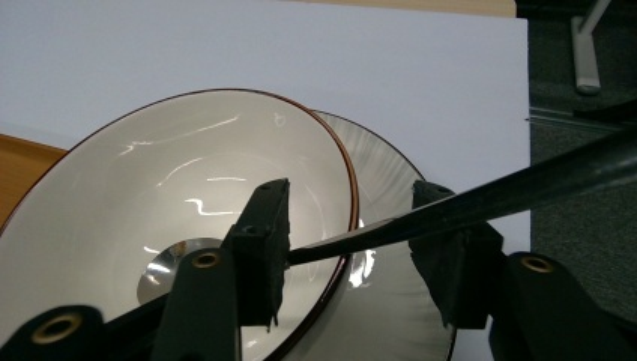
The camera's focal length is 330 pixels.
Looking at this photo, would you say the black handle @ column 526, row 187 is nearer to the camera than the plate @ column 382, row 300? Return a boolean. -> True
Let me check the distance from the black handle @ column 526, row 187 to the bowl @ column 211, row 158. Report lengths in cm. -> 12.3 centimetres
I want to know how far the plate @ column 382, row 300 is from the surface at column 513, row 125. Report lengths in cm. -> 14.4 centimetres
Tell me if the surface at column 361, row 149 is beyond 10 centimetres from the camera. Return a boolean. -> True
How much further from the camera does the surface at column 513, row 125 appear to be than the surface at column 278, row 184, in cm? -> 11.1 centimetres
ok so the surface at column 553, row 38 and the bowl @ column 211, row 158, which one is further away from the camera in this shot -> The surface at column 553, row 38
